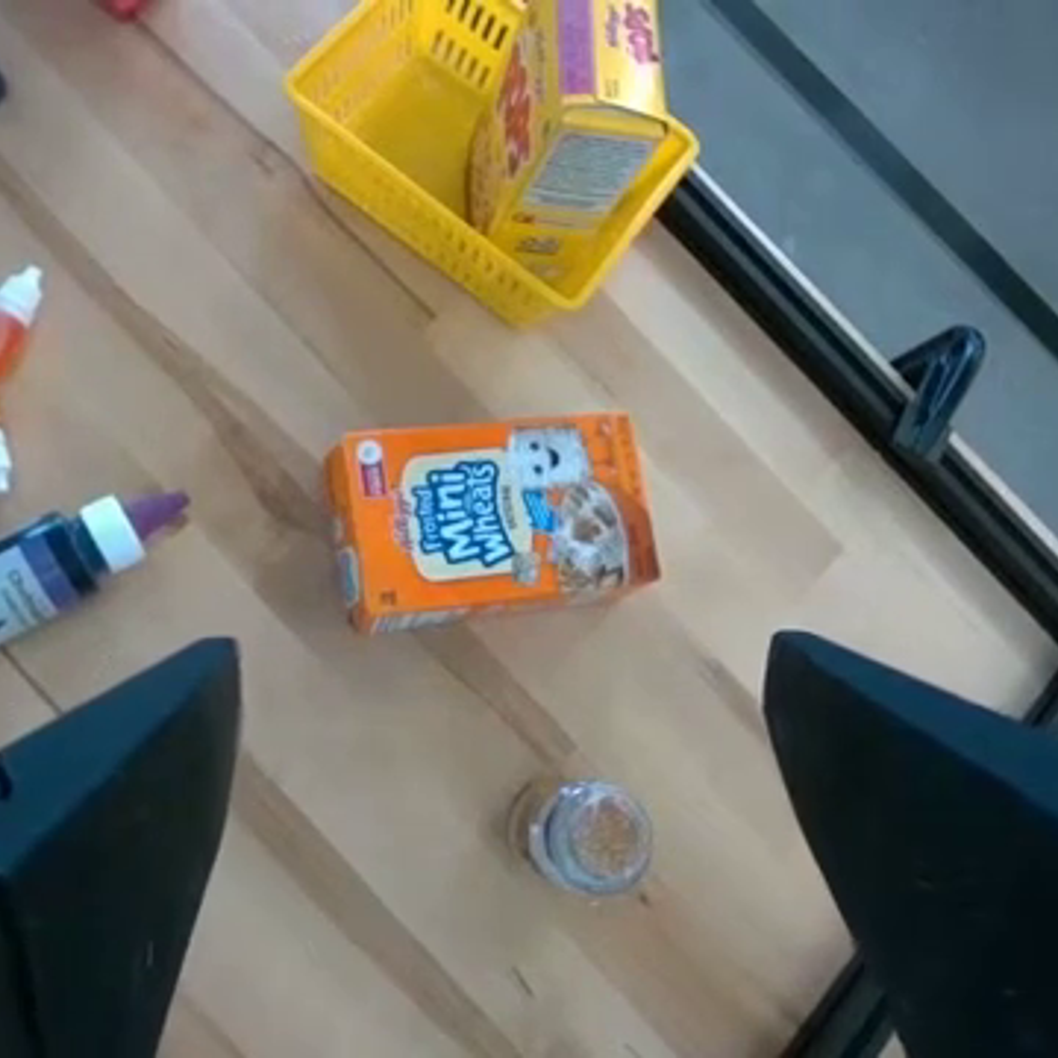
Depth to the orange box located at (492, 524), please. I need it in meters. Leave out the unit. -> 0.373
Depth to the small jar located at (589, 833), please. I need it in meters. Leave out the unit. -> 0.336
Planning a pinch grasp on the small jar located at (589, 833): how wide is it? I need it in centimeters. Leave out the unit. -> 3.9
